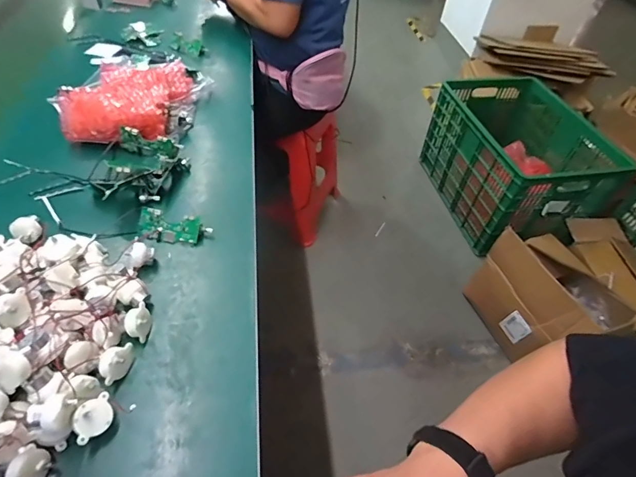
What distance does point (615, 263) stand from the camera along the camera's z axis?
1297 mm

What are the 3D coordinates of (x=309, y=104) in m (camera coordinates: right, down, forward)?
(-0.024, -0.383, 1.083)

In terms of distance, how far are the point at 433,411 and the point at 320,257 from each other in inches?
25.86

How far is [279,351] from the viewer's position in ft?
3.898

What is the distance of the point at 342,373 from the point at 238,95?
2.810ft

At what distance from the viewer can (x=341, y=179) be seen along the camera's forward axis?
2146 mm

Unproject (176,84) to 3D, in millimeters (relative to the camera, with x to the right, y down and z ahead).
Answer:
(-271, -294, 726)

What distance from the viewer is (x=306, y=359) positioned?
123.7cm

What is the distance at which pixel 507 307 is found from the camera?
1.174 m

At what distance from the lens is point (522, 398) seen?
35.1 cm

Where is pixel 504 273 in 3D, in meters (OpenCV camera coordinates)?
(0.574, 0.109, 1.162)

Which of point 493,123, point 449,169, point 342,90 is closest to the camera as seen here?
point 342,90

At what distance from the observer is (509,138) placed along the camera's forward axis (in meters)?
1.803

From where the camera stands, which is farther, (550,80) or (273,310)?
(550,80)

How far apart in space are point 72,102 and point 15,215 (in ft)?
0.670

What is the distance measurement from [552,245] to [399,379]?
0.663 m

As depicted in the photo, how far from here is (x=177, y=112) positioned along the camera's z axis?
2.348 feet

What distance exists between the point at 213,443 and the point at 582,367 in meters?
0.375

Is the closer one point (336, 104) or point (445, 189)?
point (336, 104)

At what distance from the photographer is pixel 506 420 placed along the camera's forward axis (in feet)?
1.117

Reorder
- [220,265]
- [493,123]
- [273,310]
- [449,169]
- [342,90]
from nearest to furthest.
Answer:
1. [220,265]
2. [342,90]
3. [273,310]
4. [449,169]
5. [493,123]

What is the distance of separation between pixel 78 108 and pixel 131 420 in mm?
490

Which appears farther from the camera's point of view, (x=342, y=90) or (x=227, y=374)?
(x=342, y=90)
